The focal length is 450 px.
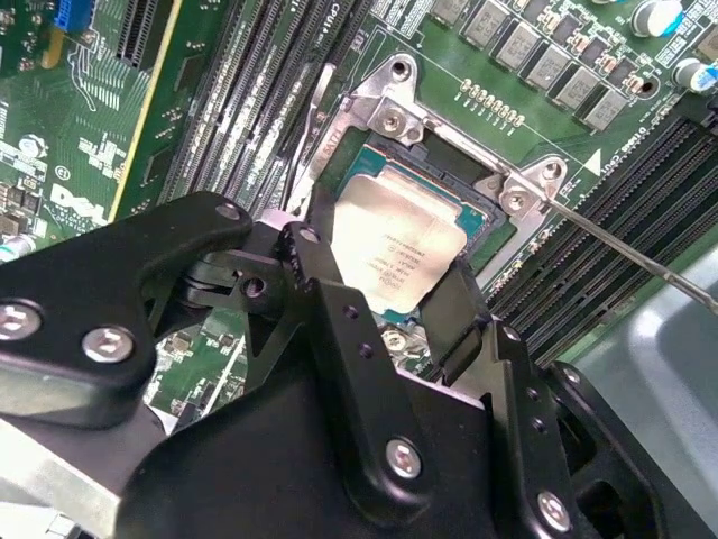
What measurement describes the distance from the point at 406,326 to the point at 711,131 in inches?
4.35

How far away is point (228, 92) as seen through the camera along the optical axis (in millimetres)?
134

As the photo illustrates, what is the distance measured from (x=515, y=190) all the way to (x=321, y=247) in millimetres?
67

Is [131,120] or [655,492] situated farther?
[131,120]

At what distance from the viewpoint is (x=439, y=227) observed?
14.1 cm

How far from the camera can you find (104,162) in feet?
0.498

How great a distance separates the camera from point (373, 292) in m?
0.155

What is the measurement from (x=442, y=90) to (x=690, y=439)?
4.98 inches

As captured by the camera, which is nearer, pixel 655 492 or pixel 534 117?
pixel 655 492

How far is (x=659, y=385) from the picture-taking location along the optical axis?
14.7cm

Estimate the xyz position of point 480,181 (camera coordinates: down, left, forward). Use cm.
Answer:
(-2.7, -4.0, 14.2)

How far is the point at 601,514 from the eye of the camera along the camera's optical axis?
0.088 m

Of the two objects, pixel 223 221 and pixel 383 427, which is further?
pixel 223 221

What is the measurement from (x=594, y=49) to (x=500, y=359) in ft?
0.294

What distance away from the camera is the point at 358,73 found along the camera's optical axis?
5.11 inches

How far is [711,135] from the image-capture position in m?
0.124

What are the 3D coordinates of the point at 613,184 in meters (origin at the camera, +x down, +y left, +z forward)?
(-0.026, -0.080, 0.138)

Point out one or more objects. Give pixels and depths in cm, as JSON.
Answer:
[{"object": "cpu", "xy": [387, 254], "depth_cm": 14.7}]
